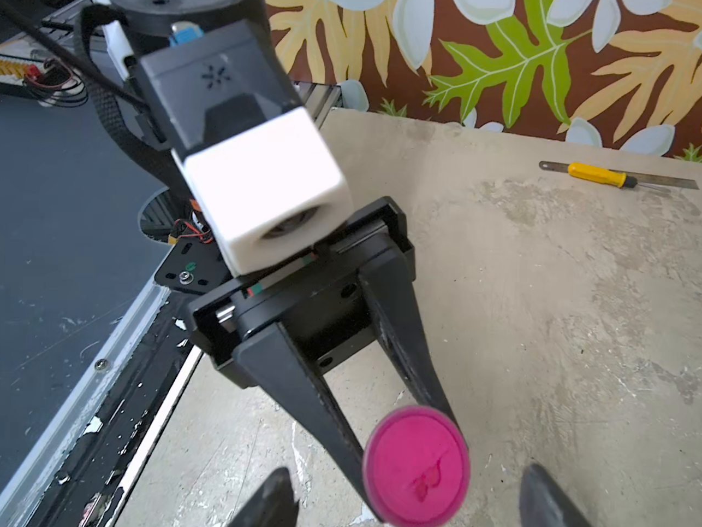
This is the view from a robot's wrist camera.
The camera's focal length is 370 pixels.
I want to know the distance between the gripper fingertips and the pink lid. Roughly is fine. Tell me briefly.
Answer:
The pink lid lies roughly 18 millimetres from the fingertips.
